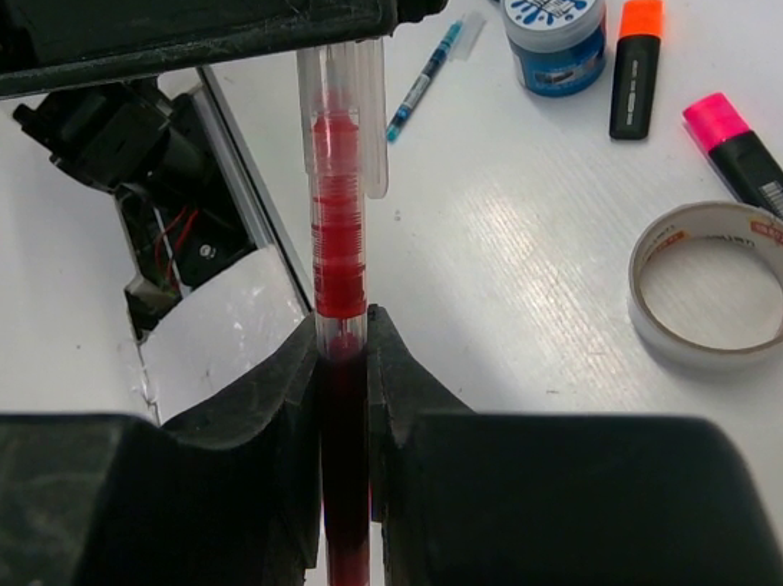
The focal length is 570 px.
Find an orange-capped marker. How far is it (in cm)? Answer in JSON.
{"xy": [643, 13], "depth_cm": 38.3}
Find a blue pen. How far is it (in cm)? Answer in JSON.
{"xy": [471, 22], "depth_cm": 45.7}
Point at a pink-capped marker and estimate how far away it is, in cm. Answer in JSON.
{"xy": [755, 178], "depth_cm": 32.2}
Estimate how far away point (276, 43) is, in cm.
8.5
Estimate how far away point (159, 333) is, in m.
0.467
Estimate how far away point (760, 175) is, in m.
0.321
